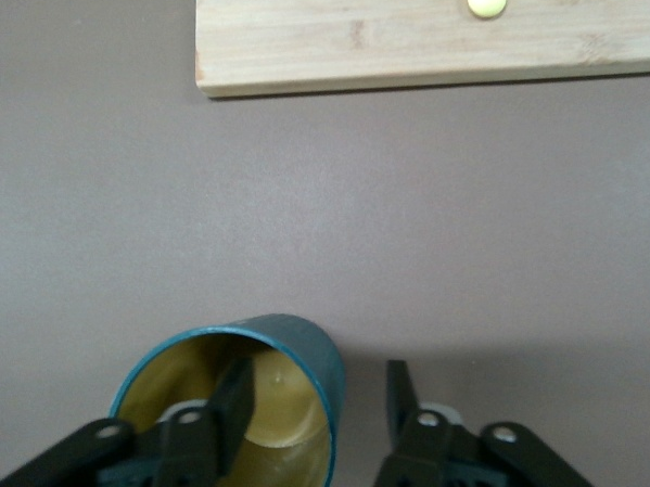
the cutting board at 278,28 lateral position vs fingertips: Left 3.2 cm
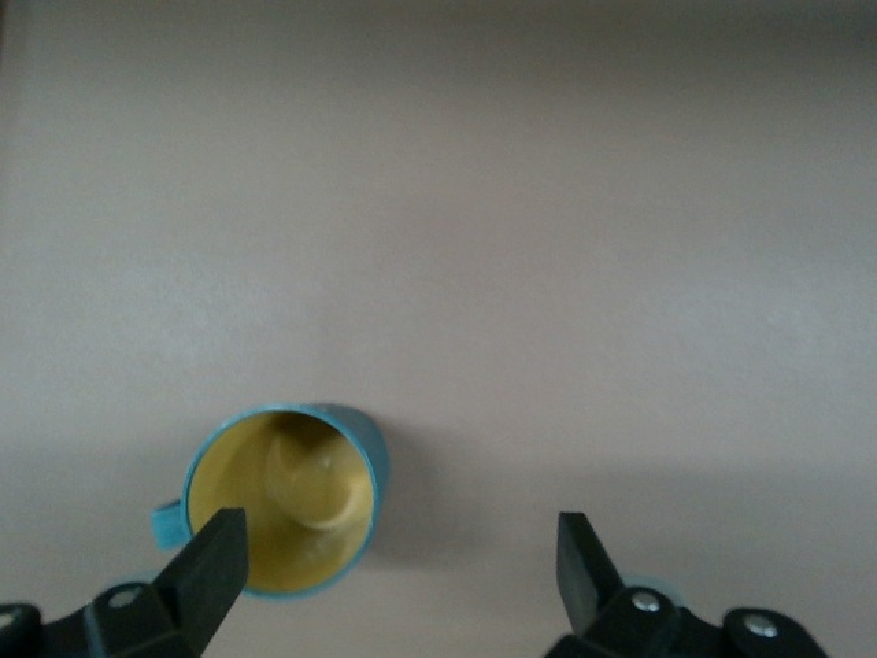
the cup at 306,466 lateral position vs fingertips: Left 6.9 cm
